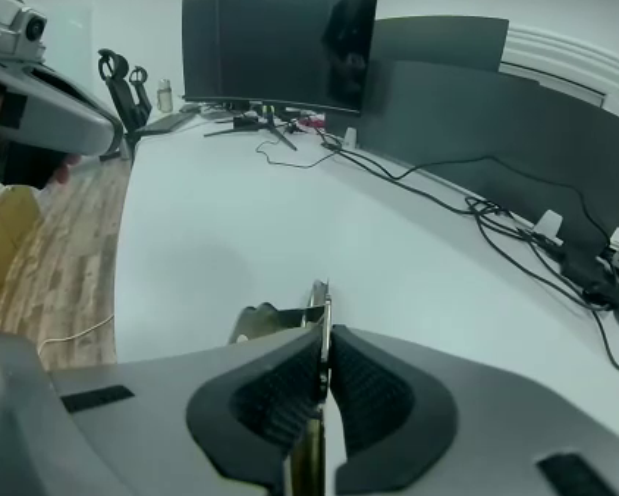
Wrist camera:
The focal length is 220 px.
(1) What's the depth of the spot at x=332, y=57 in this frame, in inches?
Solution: Estimated at 16.4 in.
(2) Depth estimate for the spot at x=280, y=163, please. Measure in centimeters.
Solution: Depth: 45.7 cm.
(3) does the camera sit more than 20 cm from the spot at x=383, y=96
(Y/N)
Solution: Y
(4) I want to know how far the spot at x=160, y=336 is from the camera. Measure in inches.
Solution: Roughly 6.7 in from the viewpoint.
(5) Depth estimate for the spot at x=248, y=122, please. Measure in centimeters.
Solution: Somewhere near 69.7 cm.
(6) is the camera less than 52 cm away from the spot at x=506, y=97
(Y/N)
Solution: Y
